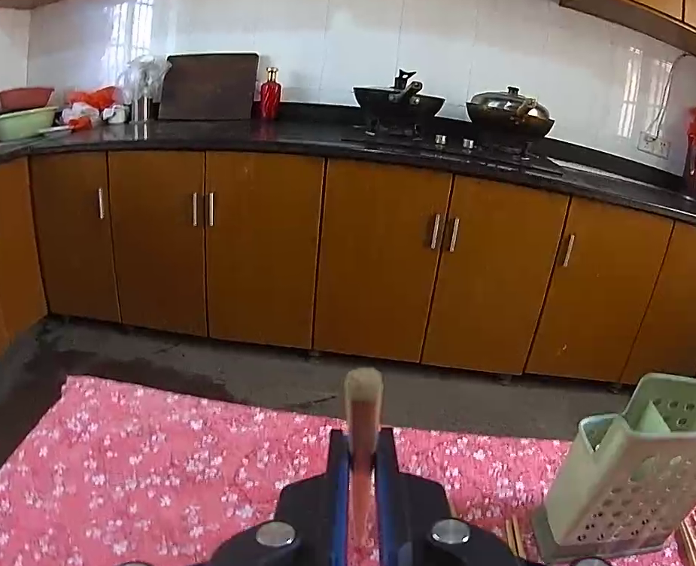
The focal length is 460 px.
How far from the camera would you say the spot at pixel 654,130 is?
~172 cm
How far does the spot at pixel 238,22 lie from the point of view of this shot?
~175 cm
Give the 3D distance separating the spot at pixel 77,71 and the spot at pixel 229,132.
~115 cm
